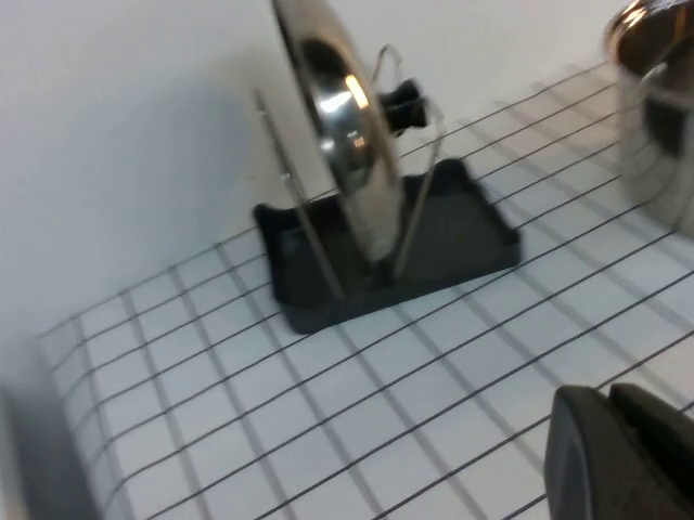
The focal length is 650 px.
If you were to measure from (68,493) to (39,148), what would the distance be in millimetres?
386

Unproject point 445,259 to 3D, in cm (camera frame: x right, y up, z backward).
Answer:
(8.3, 0.8, -53.3)

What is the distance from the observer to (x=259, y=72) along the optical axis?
0.562 m

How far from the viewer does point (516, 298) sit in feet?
1.596

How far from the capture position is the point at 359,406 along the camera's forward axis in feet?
1.472

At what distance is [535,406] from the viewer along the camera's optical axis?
0.416 m

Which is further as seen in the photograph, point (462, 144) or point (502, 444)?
point (462, 144)

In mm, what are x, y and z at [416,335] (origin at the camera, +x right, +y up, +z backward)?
(55, -49, -483)

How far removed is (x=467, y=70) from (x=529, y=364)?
0.353 meters

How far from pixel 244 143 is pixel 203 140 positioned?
39mm

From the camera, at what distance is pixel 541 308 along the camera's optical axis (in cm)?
47.4

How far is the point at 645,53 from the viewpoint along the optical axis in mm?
524

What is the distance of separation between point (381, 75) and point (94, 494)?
43.5cm

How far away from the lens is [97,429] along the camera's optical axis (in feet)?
1.632

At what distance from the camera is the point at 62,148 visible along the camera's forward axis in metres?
0.513

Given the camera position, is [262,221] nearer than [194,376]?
No

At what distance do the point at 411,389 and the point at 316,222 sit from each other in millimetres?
219

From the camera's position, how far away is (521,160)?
61.2cm

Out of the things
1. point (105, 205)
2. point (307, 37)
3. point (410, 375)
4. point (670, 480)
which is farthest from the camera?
point (105, 205)

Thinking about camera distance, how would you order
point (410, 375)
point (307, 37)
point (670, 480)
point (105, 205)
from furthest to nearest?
point (105, 205) → point (410, 375) → point (307, 37) → point (670, 480)

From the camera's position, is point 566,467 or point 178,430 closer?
point 566,467

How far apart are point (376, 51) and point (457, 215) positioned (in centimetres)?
17.2

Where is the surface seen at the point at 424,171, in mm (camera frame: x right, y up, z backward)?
(79, 95, -635)
